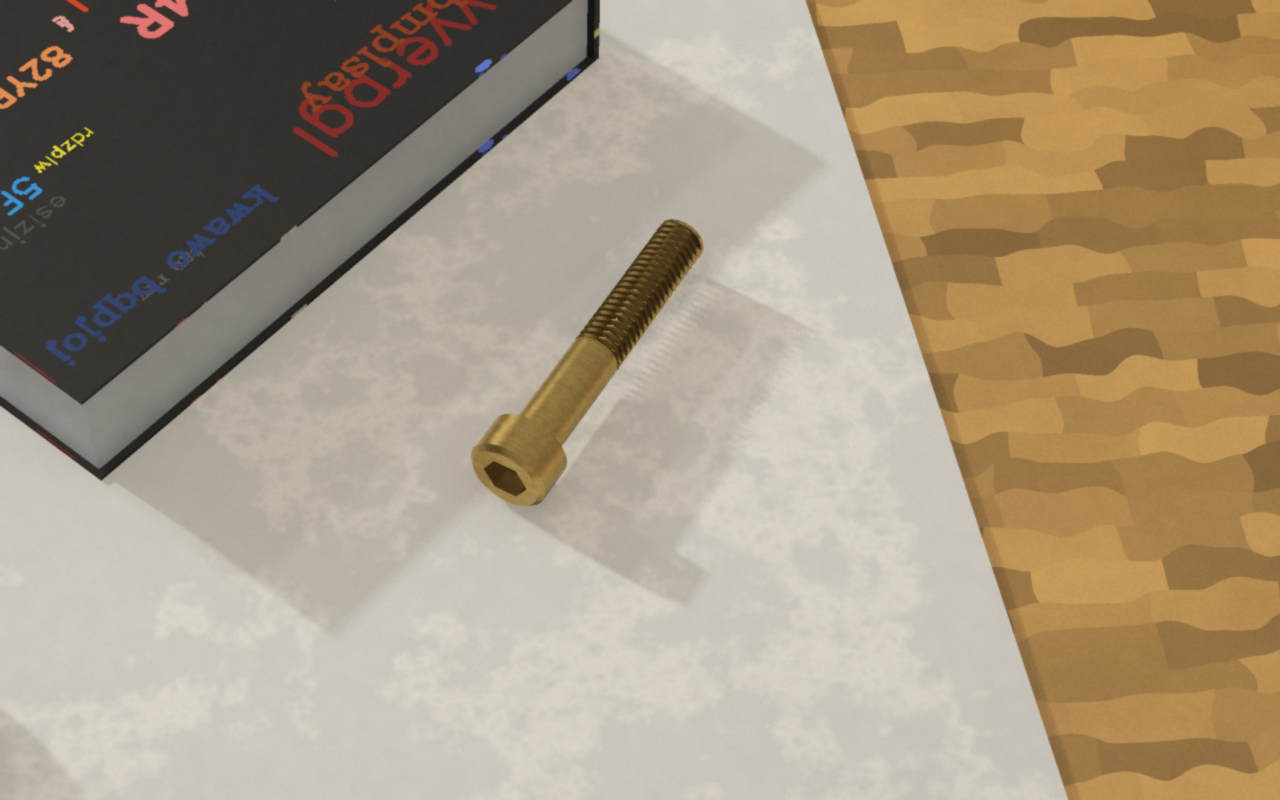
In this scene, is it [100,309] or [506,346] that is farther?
[506,346]

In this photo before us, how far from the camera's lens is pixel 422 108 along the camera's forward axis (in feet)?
1.823

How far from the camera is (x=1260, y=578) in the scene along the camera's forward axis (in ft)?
1.702

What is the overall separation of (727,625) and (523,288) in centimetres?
10.2

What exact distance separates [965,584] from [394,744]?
12.5 cm

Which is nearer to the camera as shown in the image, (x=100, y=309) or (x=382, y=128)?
(x=100, y=309)

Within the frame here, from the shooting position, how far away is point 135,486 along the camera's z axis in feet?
1.715

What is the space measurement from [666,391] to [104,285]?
0.125 metres

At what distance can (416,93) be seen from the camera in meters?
0.558

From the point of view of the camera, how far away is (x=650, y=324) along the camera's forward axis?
54.5 cm

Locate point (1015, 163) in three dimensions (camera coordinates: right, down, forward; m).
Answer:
(0.092, -0.058, 0.591)

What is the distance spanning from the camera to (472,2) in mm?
577

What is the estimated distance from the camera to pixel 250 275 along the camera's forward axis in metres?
0.532

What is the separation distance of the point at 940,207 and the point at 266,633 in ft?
0.639

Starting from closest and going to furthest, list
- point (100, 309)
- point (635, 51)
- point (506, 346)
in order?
1. point (100, 309)
2. point (506, 346)
3. point (635, 51)

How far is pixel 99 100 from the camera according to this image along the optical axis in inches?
21.82

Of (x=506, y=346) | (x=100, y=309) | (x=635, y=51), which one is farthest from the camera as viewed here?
(x=635, y=51)

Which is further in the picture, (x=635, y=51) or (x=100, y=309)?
(x=635, y=51)

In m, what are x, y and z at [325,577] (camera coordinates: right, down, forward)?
(-0.066, 0.037, 0.510)

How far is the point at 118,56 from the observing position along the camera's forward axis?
563 mm

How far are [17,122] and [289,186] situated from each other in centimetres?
6.6

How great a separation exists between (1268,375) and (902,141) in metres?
0.107

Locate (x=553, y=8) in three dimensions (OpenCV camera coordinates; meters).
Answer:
(-0.021, -0.093, 0.577)
